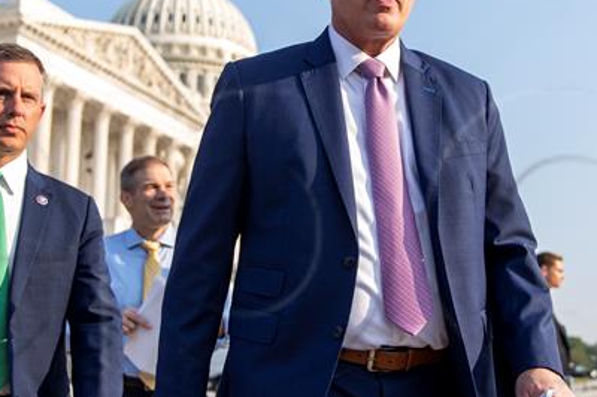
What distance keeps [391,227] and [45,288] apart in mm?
1349

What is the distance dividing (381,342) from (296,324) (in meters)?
0.22

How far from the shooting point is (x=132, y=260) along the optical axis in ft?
19.1

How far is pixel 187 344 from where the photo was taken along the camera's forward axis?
2.68 meters

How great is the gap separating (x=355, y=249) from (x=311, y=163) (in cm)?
25

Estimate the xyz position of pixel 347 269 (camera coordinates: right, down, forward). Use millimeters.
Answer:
(116, 170, 2630)

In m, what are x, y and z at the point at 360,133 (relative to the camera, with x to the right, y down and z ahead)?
(0.16, -0.17, 2.87)

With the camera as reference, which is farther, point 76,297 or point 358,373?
point 76,297

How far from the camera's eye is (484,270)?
285 centimetres

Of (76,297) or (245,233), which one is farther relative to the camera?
(76,297)

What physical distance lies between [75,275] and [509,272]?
5.17ft

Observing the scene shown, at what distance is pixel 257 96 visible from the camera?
9.30 ft

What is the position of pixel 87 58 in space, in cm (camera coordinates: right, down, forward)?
(-1112, -735, 5678)

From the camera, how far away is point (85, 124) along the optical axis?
60844 millimetres

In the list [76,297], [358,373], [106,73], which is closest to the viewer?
[358,373]

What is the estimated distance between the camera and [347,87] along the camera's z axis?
2.93 metres

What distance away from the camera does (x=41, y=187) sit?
12.1ft

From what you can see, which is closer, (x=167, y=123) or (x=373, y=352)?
(x=373, y=352)

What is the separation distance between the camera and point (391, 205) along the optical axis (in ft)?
9.07

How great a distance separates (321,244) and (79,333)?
1305 millimetres

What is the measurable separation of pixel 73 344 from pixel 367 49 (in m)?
1.45

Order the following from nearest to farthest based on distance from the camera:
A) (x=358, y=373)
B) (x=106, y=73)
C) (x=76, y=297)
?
(x=358, y=373) < (x=76, y=297) < (x=106, y=73)

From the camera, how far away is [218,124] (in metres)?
2.81
